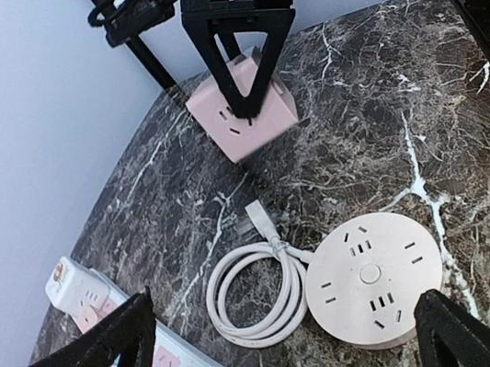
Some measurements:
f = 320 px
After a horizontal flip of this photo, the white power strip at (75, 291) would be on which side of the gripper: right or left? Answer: right
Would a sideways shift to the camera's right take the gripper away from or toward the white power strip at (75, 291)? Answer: away from
